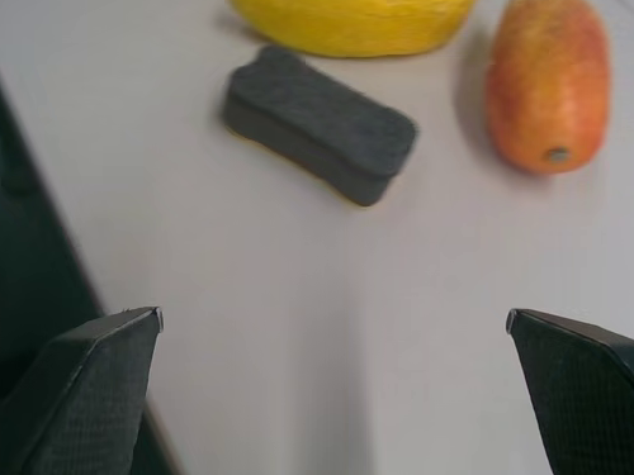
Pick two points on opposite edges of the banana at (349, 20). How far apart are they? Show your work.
Real size ≈ 10.9 cm
Opposite edges: (244, 20), (463, 20)
Size in pixels = 463 − 244 = 219 px
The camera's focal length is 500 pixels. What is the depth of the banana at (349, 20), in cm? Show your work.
Depth = focal length × real size / size in pixels = 500 × 10.9 / 219 = 24.9 cm
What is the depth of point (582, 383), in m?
0.08
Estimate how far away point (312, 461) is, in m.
0.16
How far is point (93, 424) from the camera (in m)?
0.07
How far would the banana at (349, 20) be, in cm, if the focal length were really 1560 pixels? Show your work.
Depth = focal length × real size / size in pixels = 1560 × 10.9 / 219 = 77.6 cm
